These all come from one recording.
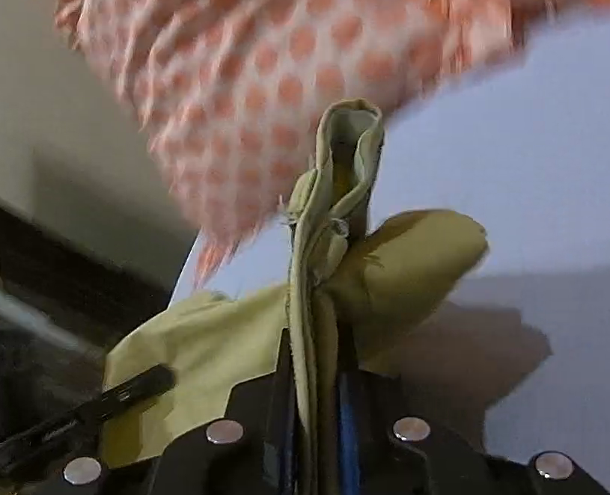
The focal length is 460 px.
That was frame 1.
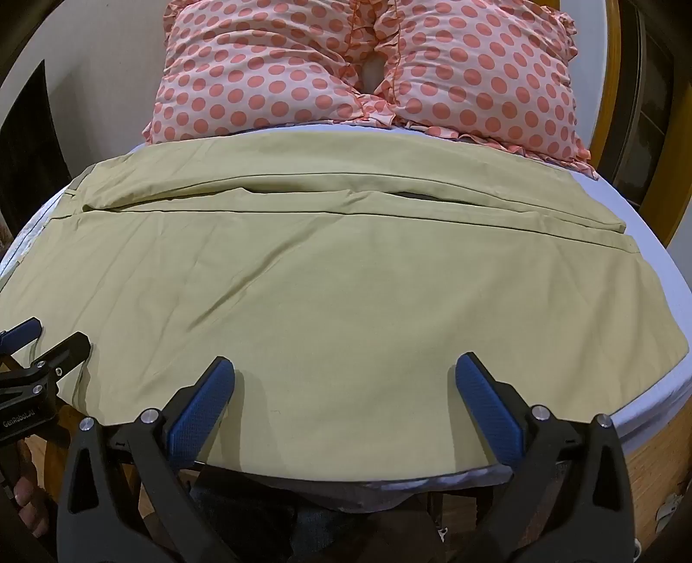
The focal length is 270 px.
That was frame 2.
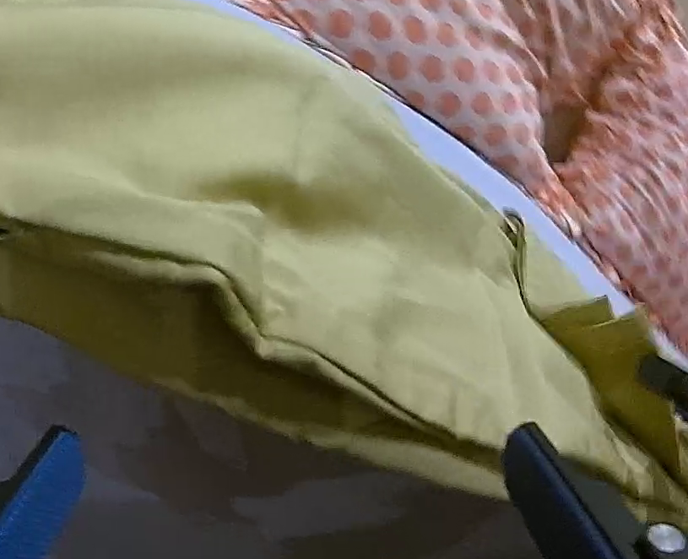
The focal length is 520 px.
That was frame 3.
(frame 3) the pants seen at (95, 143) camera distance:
0.131 m
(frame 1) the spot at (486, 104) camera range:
0.270 m
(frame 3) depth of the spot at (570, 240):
0.645 m
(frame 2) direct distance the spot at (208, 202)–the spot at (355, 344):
0.190 m
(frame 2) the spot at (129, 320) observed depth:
0.132 m
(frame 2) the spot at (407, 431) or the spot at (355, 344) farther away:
The spot at (355, 344)
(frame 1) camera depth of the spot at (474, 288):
0.214 m
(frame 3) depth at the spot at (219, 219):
0.137 m
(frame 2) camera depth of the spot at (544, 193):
0.236 m
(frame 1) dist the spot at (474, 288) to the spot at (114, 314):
1.171 m
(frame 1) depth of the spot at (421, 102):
0.341 m
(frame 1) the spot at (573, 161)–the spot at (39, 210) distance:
1.466 m
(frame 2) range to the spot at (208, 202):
0.216 m
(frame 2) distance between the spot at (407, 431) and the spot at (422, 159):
0.253 m
